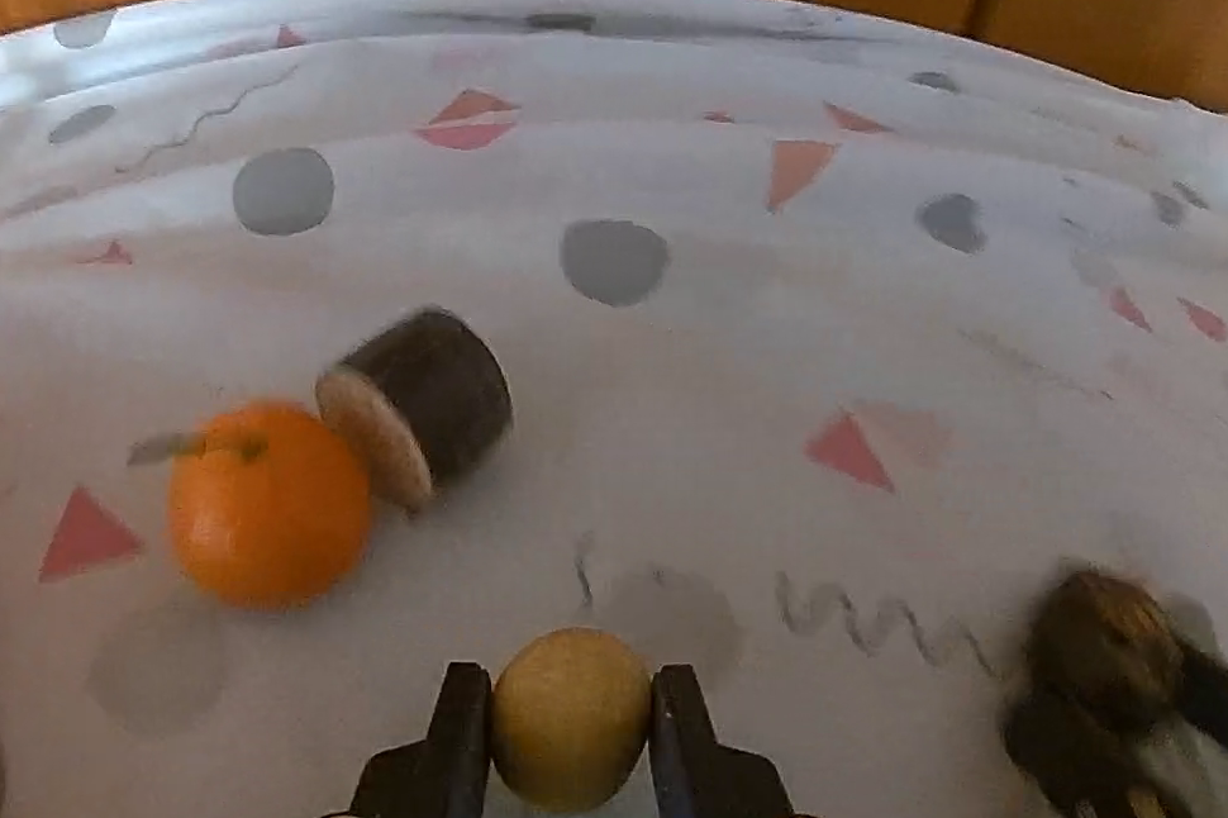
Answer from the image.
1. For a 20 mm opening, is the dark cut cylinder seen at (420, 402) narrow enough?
no
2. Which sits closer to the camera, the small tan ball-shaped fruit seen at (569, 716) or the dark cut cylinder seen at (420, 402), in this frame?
That would be the small tan ball-shaped fruit.
